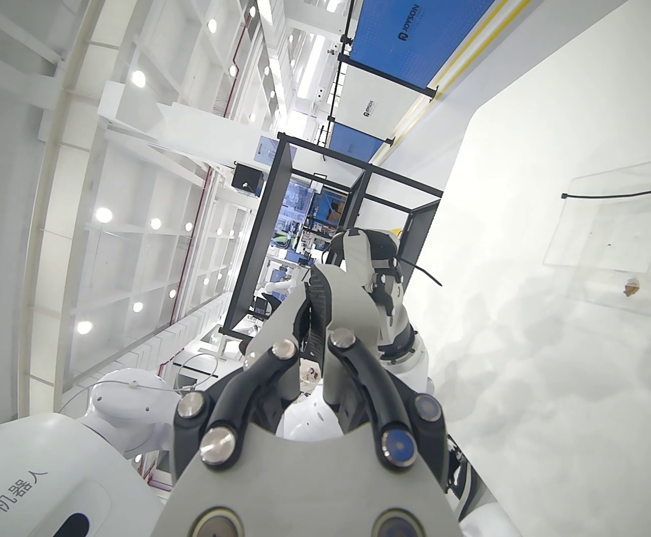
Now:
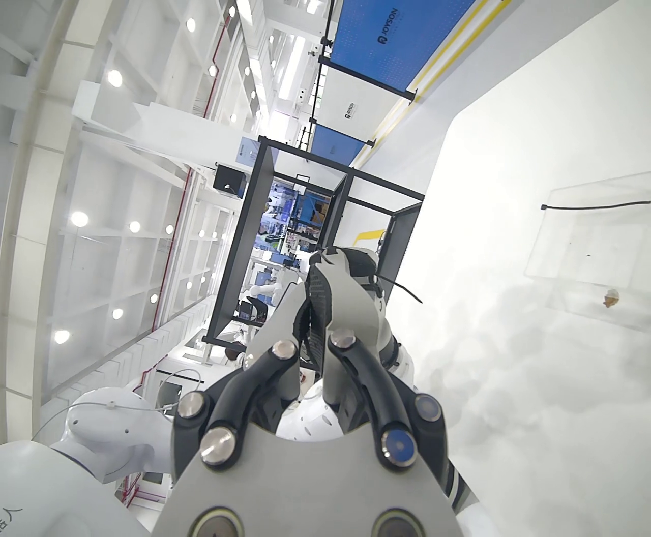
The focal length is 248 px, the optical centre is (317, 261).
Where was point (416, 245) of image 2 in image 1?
[433, 240]
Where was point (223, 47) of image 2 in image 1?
[243, 47]
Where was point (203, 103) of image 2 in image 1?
[223, 103]
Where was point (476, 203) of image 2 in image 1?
[495, 196]
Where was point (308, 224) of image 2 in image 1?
[324, 222]
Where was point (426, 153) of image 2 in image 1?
[445, 151]
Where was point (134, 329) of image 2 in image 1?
[153, 323]
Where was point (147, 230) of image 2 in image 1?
[167, 227]
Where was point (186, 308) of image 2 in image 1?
[203, 304]
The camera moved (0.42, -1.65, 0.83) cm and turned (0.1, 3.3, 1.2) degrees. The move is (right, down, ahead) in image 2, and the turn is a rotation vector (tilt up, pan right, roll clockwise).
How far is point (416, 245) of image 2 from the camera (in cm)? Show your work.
Match in image 1: (433, 240)
Lens distortion: small
With the camera's turn undone = (433, 240) rotated by (-0.1, -3.3, -1.2) degrees = (416, 239)
Disparity in y = 239 - 245 = -6 px, too small to triangulate
Depth by eye ≈ 55.8 cm
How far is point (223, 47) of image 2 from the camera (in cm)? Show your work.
Match in image 1: (243, 47)
Lens distortion: too large to triangulate
Depth by eye ≈ 376.2 cm
